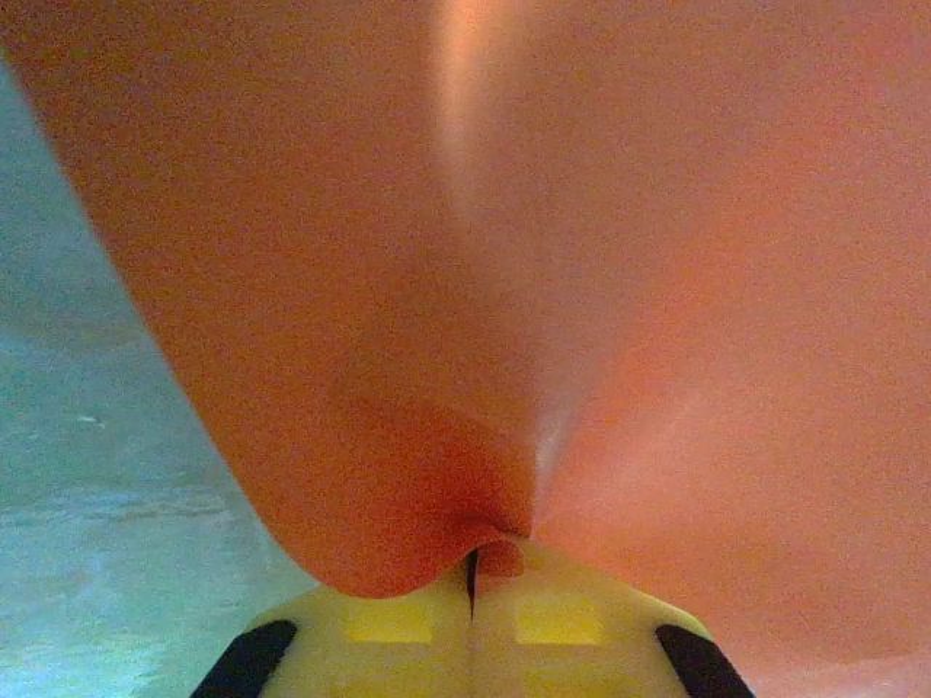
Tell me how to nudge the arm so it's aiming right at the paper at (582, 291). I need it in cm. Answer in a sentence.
Slide 1.2 centimeters to the right and 4.6 centimeters up.
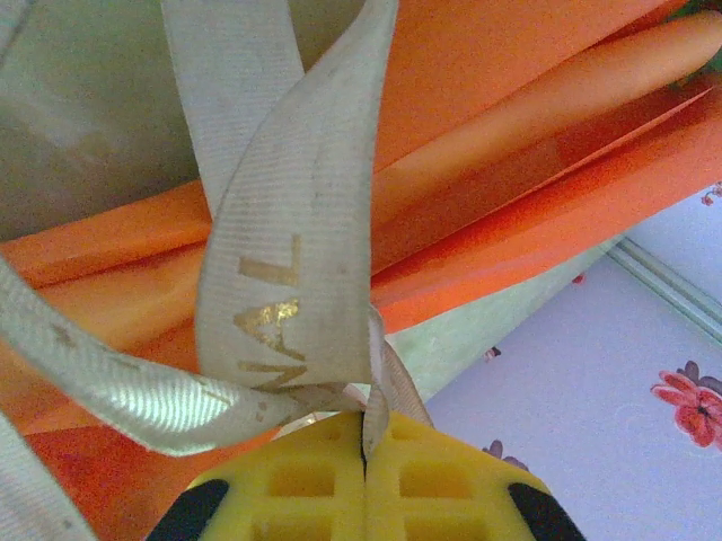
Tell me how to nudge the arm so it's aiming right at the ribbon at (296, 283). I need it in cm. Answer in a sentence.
Slide 1.2 centimeters to the left and 3.5 centimeters up.
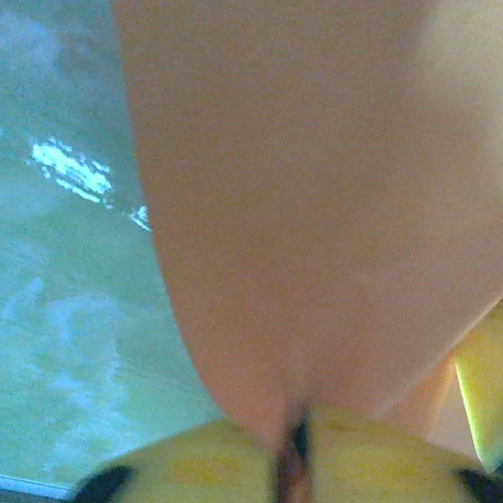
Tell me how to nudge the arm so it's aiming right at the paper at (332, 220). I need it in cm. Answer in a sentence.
Slide 1.0 centimeters to the right and 2.8 centimeters up.
